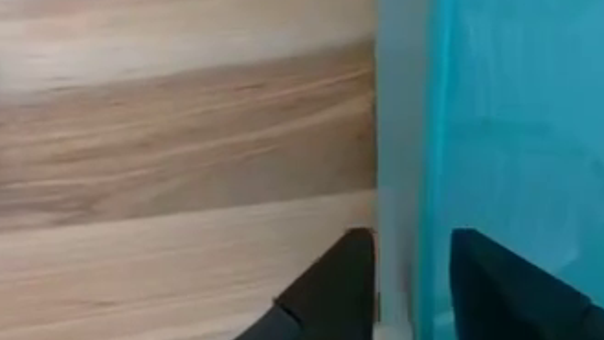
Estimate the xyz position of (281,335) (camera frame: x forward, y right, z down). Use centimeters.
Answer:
(6.8, -0.2, 1.9)

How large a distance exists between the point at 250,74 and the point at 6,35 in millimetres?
50

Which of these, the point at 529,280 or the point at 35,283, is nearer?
the point at 529,280

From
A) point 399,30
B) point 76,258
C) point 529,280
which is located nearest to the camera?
point 529,280

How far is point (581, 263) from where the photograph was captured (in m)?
0.153

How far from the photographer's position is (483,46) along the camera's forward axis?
12.6cm

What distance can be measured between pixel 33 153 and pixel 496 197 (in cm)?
10.8

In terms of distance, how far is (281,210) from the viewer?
0.151 meters

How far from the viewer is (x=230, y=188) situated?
0.147 metres

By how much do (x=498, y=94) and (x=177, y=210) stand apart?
0.266ft

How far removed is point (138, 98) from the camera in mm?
136

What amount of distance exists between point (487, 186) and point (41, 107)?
0.338 ft

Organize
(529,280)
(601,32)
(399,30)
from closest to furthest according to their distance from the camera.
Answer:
1. (529,280)
2. (399,30)
3. (601,32)

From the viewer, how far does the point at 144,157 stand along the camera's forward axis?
5.58 inches

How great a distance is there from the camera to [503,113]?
134mm

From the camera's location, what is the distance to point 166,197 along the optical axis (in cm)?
14.6

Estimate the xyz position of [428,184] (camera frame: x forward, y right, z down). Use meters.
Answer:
(0.086, 0.019, 0.002)

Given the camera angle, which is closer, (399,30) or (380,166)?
(399,30)

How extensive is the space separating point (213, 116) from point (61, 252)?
0.051 meters

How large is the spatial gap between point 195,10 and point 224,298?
0.246 feet

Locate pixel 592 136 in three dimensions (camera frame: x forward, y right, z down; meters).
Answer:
(0.139, 0.071, -0.008)

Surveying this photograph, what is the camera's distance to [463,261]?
0.291 ft

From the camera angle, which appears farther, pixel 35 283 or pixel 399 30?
pixel 35 283
